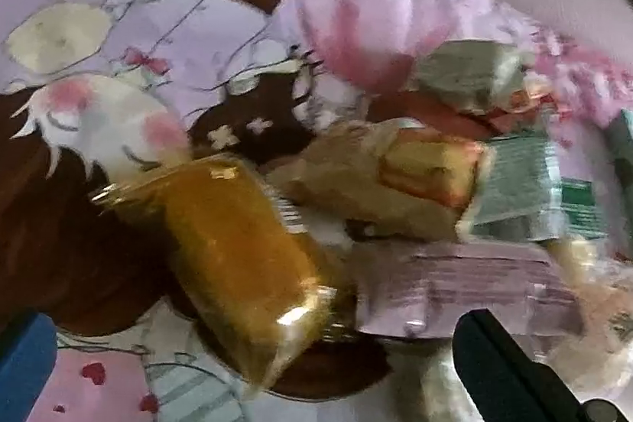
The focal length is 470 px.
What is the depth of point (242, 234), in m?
0.164
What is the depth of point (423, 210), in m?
0.176
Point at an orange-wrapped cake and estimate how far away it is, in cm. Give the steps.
Location: (247, 258)
Opposite edges: (161, 166), (309, 345)
Size in the image = √((309 − 161)² + (345 − 166)²) = 232 px
Physical size ≈ 8.7 cm
Depth = focal length × physical size / size in the image = 470 × 8.7 / 232 = 17.6 cm
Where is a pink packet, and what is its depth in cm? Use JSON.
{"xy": [461, 284], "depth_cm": 16.5}
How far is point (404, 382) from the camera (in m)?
0.186
